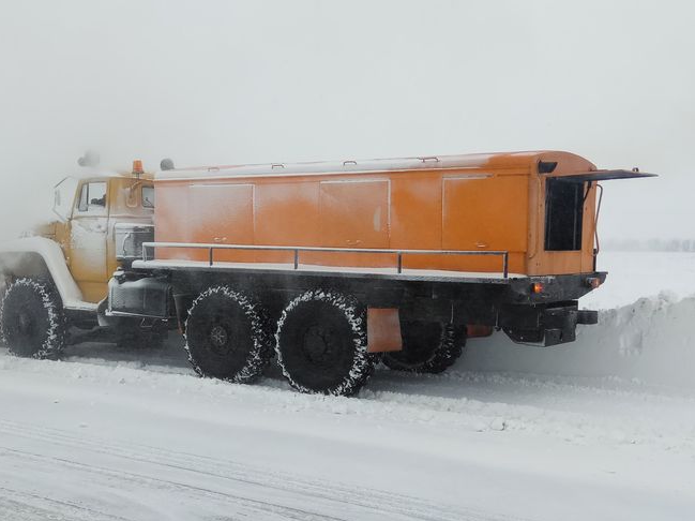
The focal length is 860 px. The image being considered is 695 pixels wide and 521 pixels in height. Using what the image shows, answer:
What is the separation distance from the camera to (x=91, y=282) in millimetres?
11962

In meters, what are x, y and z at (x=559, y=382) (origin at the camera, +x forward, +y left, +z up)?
(11.15, -2.63, -1.53)

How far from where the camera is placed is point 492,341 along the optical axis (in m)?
12.3

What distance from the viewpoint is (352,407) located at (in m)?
8.77

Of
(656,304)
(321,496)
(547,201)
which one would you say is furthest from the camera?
(656,304)

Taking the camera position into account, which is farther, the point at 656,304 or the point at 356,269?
the point at 656,304

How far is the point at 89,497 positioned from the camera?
5287 mm

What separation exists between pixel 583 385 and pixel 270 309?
395cm

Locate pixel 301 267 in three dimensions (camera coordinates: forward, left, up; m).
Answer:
(9.93, 0.53, -0.08)

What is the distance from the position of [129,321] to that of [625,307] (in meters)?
6.65

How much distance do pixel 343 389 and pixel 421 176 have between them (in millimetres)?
2440

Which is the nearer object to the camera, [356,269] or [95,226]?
[356,269]

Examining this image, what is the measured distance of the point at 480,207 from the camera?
9.04 metres

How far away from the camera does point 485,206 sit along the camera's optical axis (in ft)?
29.6

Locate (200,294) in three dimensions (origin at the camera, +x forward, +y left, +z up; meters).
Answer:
(10.75, 1.85, -0.43)

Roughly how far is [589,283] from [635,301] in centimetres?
218

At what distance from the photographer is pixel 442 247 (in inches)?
363

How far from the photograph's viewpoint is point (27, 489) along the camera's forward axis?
5.40m

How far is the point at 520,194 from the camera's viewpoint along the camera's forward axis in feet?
29.0

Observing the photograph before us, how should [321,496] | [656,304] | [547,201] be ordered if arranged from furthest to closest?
[656,304]
[547,201]
[321,496]

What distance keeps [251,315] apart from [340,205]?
1.69 m

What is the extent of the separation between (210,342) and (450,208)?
11.1 feet
